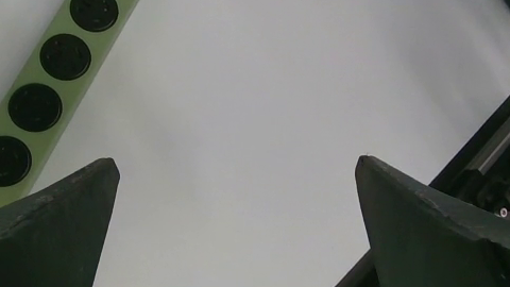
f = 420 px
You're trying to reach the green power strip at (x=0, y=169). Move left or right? left
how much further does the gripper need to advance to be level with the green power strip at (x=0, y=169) about 7.9 centimeters
